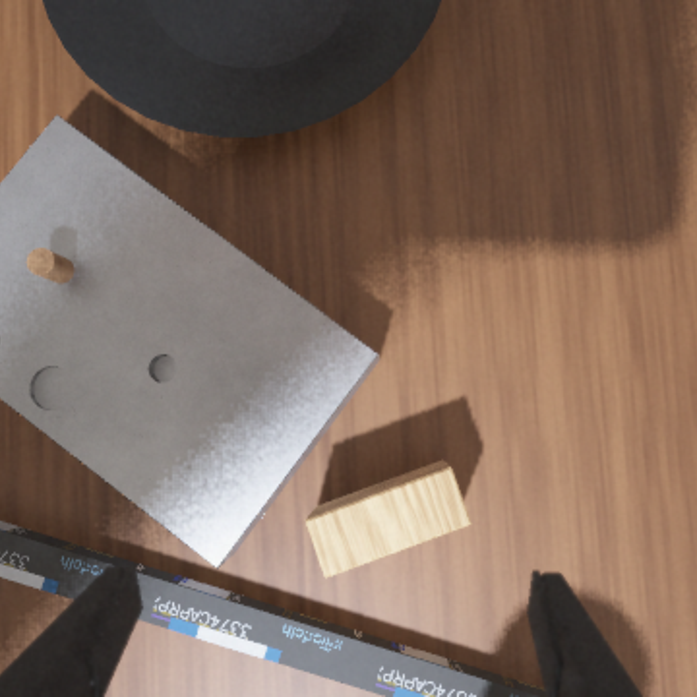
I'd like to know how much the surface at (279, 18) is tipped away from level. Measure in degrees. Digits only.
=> 0
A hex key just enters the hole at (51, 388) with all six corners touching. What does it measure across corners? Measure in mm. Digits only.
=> 17
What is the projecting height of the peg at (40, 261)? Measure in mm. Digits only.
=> 16
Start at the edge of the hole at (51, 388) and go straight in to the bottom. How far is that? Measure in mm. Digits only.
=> 3
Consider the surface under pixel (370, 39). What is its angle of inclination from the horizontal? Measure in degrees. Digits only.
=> 25
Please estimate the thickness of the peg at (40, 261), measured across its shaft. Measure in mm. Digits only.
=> 10
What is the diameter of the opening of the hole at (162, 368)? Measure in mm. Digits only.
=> 11
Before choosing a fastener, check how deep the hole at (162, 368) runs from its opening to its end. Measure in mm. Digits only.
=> 6
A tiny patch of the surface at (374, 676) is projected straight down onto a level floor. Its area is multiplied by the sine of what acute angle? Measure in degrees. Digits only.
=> 90
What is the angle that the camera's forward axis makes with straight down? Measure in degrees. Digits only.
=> 7
